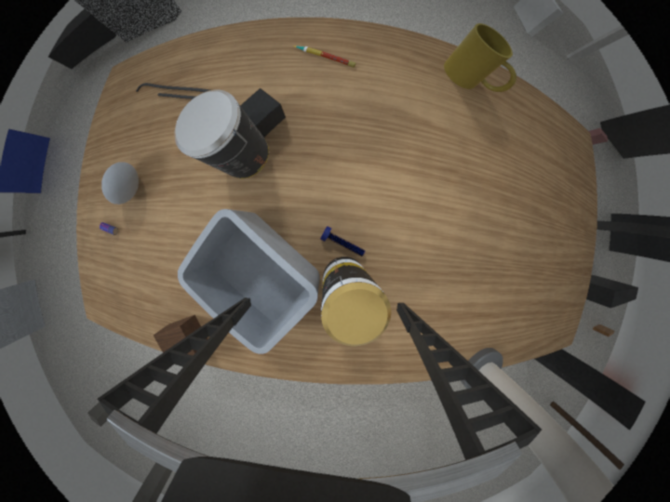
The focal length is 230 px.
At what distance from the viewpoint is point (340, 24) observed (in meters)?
0.24

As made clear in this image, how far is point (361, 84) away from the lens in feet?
0.86

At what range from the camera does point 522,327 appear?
32.2cm

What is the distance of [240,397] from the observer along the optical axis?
3.240 feet

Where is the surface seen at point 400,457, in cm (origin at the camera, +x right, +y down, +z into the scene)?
(47.6, 150.2, 111.3)

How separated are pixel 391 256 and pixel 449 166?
0.511 feet

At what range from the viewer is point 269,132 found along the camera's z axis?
26.5cm

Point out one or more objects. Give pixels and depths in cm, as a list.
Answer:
- ball [120,182]: 21.1 cm
- bolt [341,242]: 27.4 cm
- can [353,303]: 15.9 cm
- bin [250,274]: 28.5 cm
- pen [327,56]: 24.6 cm
- block [263,112]: 22.4 cm

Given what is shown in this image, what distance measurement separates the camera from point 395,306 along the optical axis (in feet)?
0.99

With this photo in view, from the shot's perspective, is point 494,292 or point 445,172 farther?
point 494,292

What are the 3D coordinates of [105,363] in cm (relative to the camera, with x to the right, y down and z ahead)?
(-178.0, 87.7, 94.8)

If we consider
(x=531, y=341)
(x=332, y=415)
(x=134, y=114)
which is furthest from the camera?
(x=332, y=415)

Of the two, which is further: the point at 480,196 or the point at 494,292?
the point at 494,292

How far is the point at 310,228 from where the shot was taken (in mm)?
284

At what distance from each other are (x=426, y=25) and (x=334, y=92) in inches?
51.61

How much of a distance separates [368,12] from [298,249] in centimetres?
142.6

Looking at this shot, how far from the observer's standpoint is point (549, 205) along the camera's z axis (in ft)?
0.96

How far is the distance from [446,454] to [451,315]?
189.1cm
